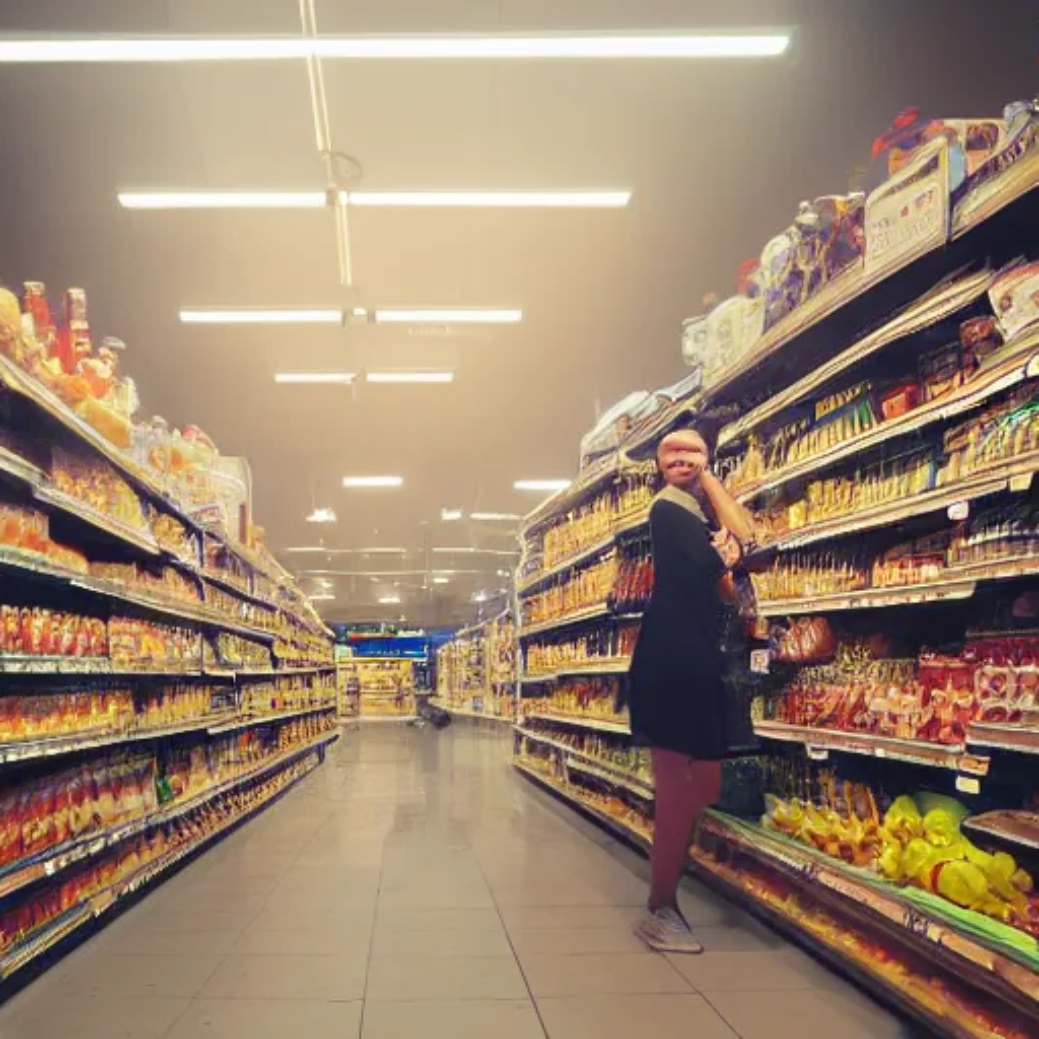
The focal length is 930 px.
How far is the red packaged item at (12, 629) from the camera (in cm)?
298.2
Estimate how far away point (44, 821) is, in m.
3.160
